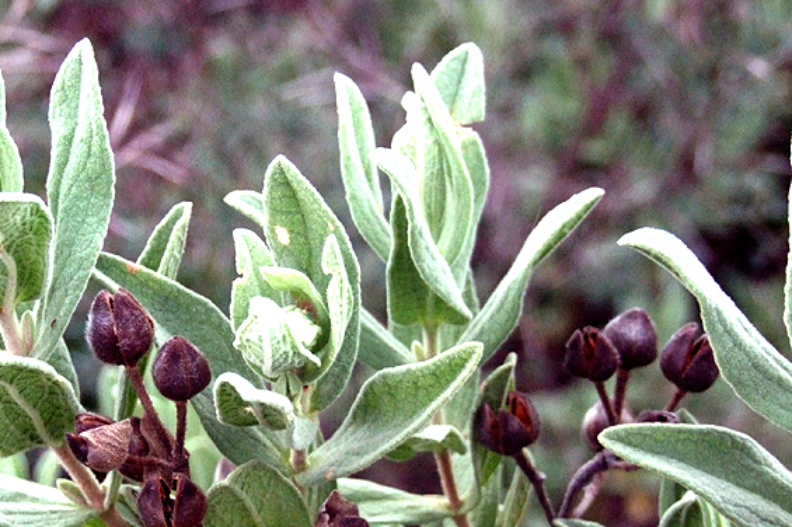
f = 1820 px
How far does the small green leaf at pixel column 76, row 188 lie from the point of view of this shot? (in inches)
10.4 in
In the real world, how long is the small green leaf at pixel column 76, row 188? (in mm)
46 mm
